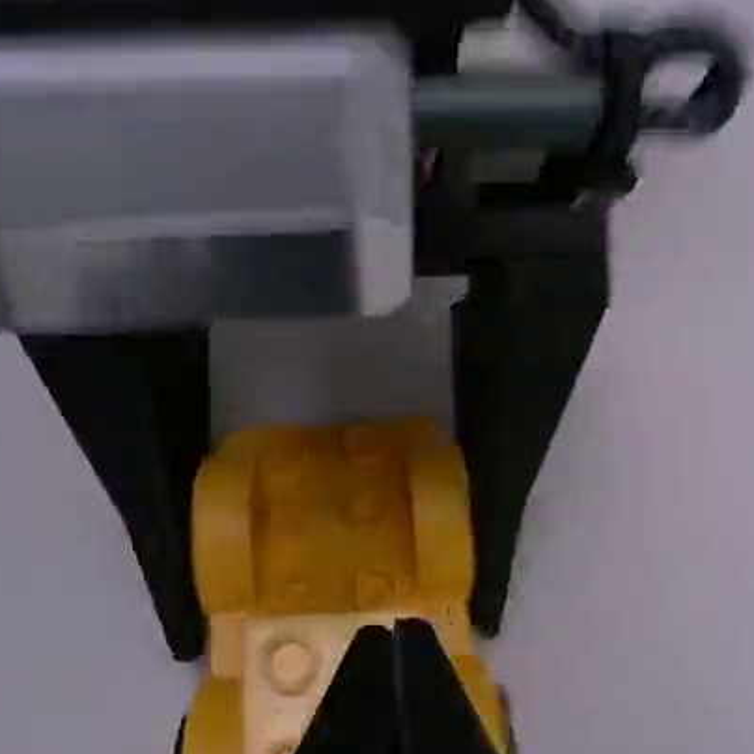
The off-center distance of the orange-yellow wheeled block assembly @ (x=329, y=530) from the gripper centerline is 1.4 cm left.
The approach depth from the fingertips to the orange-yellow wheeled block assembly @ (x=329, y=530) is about 5.2 cm.
